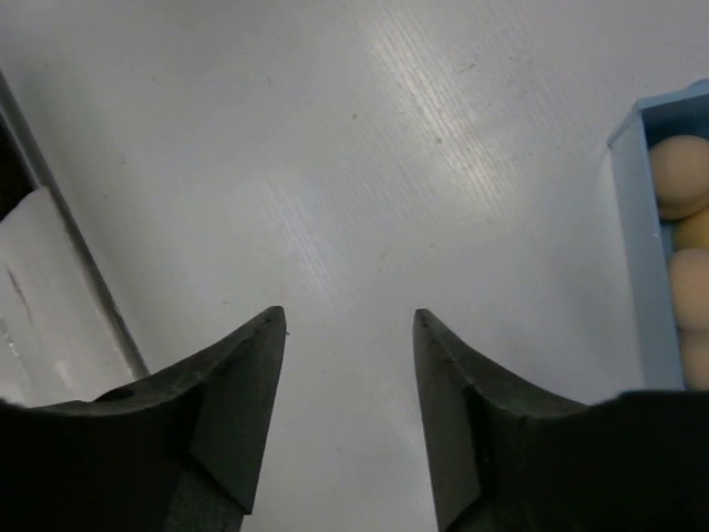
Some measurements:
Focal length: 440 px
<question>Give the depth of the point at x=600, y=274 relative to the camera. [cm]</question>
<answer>26.0 centimeters.</answer>
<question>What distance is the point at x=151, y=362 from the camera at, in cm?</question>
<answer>38.9 centimeters.</answer>
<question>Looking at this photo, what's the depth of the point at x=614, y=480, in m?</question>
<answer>0.034 meters.</answer>
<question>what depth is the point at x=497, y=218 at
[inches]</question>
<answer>11.0 inches.</answer>
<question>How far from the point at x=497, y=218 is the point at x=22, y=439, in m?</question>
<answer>0.270 meters.</answer>
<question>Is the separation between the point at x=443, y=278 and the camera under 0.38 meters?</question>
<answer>Yes.</answer>
